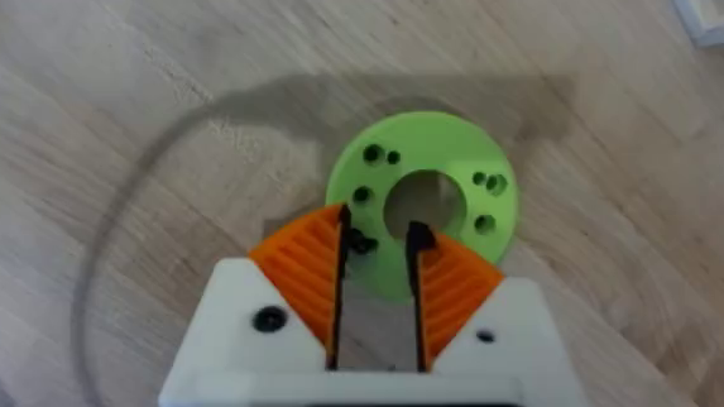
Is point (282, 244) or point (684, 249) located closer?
point (282, 244)

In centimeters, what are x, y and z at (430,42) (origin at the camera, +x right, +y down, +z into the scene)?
(3.1, -7.4, 21.3)

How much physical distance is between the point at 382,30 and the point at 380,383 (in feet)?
0.515

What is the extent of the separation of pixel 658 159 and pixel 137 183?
0.835ft

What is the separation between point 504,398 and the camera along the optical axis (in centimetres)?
10.4

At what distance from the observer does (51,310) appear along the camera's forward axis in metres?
0.217

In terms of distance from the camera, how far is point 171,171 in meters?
0.211

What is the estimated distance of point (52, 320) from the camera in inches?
8.57

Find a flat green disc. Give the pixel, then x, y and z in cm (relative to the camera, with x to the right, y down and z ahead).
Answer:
[422,209], at (2.9, 0.3, 22.3)

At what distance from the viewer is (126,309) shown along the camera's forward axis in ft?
0.722

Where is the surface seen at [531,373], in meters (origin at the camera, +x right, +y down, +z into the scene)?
(0.043, 0.043, 0.117)

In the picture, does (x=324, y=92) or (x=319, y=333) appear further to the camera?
(x=324, y=92)

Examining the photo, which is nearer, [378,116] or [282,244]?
[282,244]

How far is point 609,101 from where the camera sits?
0.226 metres

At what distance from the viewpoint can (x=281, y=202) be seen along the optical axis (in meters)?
0.219

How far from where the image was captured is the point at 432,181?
0.726 feet

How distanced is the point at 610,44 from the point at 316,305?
189mm

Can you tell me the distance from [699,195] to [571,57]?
0.102 meters
